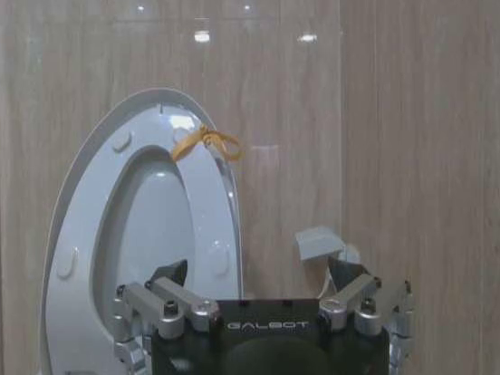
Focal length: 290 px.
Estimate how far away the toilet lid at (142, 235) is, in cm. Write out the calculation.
Real span ≈ 38.7 cm
Edges: (49, 235), (238, 235)
Span in pixels = 238 - 49 = 189 px
Distance from the camera = focal length * real span / span in pixels = 290 * 38.7 / 189 = 59.4 cm
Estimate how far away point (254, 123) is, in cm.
91.1
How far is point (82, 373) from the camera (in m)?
0.562
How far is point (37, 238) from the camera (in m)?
0.894
